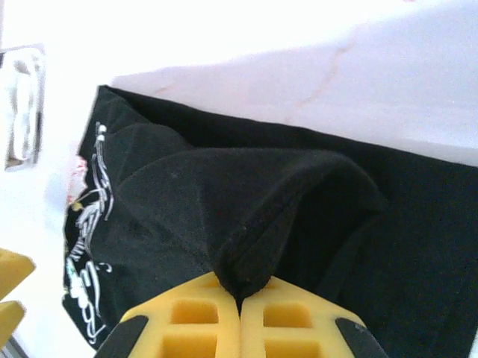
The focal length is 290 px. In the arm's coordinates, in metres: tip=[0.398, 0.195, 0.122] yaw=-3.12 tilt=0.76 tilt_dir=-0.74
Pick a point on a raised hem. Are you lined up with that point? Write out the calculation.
Raised hem: pixel (250, 257)
Where the gripper would land if it went straight down: (332, 240)
Gap right in the image ≈ 0.010 m (measured parallel to the ground, though from here the point appears left of the landing spot)
Gap up in the image ≈ 0.013 m (measured parallel to the ground, though from here the point appears below the landing spot)
Image right, in the arm's axes = (cos(yaw), sin(yaw)) = (cos(-3.12), sin(-3.12)) = (-1.000, -0.022)
Image up, in the arm's axes = (-sin(yaw), cos(yaw)) = (0.022, -1.000)
Move = gap right × image right + gap up × image up = 0.010 × (-1.000, -0.022) + 0.013 × (0.022, -1.000) = (-0.010, -0.013) m
Target = tip + move = (0.398, 0.195) + (-0.010, -0.013) = (0.388, 0.182) m
Length of the move = √((-0.010)² + (-0.013)²) = 0.016 m
Lined up (within 0.02 m)? 0.016 < 0.02, so yes
